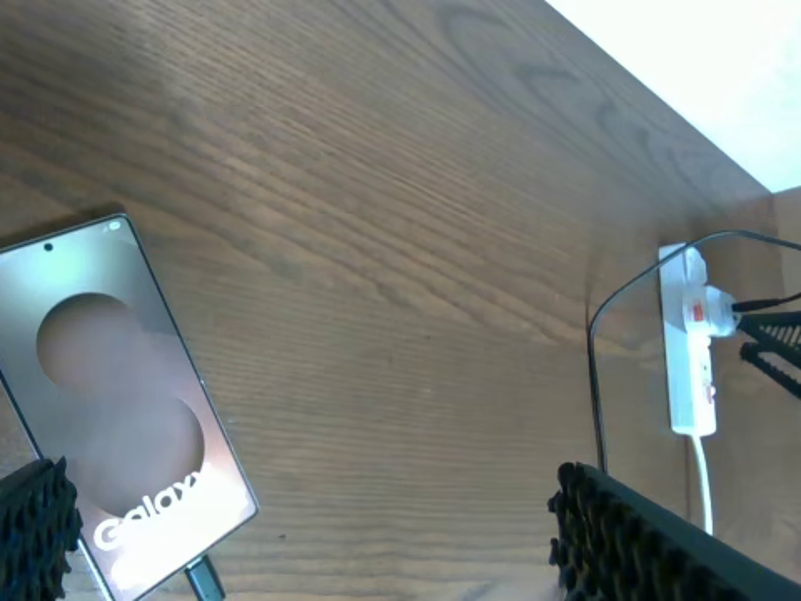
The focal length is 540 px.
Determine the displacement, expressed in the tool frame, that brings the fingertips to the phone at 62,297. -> Move 12 centimeters left, 3 centimeters down and 14 centimeters forward.
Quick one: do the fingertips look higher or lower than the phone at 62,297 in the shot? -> In the shot, the fingertips appear lower than the phone at 62,297.
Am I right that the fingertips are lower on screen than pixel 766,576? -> No.
